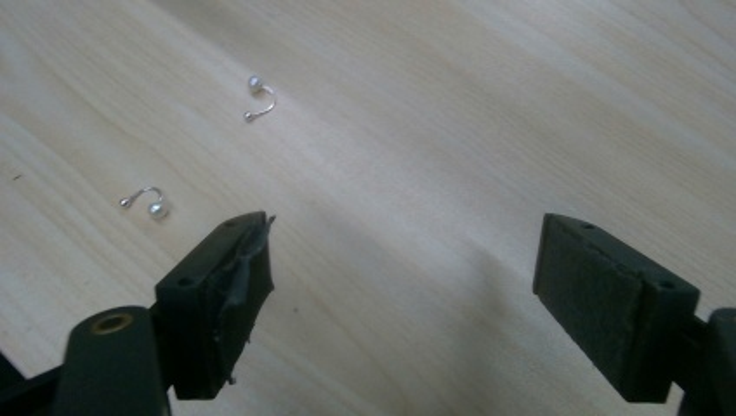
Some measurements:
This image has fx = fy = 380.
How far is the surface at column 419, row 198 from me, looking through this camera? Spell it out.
One hundred twenty-nine millimetres.

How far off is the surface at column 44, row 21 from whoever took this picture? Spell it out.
One hundred forty-nine millimetres.

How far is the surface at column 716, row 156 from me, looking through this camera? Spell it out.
One hundred thirty-three millimetres.

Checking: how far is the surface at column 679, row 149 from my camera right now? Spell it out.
One hundred thirty-four millimetres.

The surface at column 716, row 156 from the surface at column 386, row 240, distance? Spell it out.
One hundred twenty-one millimetres.

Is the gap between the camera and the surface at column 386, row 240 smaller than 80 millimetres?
No.

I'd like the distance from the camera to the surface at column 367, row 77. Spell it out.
One hundred forty-two millimetres.

